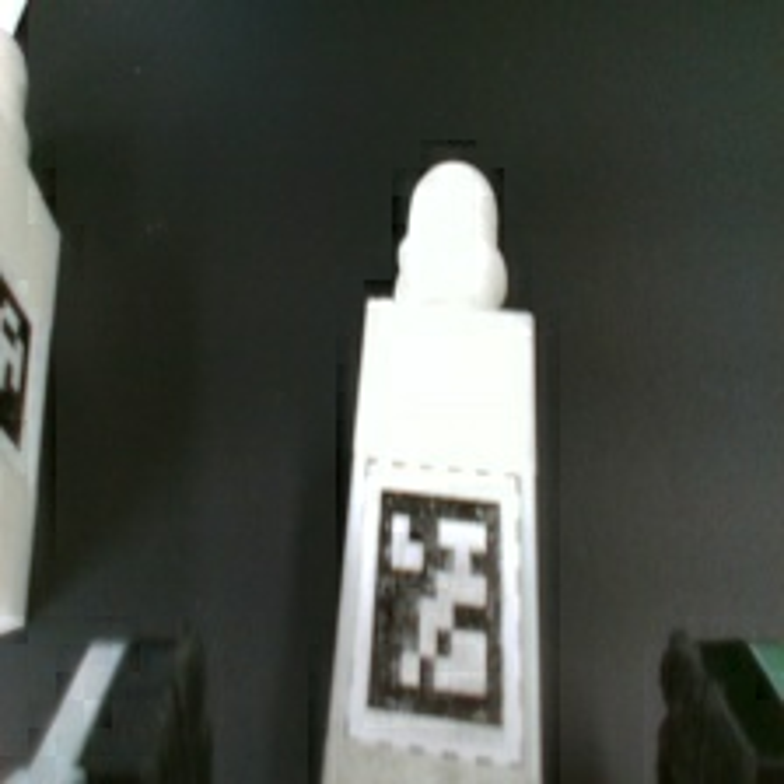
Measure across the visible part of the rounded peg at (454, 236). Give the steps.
Real size ≈ 2.0 cm
Edge pixels: (404, 236), (495, 236)
Size in the image = 495 − 404 = 91 px
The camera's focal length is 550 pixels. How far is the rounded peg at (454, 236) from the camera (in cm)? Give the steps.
Distance = focal length × real size ÷ size in the image = 550 × 2.0 ÷ 91 = 12.1 cm
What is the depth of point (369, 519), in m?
0.089
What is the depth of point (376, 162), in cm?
15.4
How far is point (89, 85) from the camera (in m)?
0.168
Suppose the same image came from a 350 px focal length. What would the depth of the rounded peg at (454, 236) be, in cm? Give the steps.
Distance = focal length × real size ÷ size in the image = 350 × 2.0 ÷ 91 = 7.7 cm
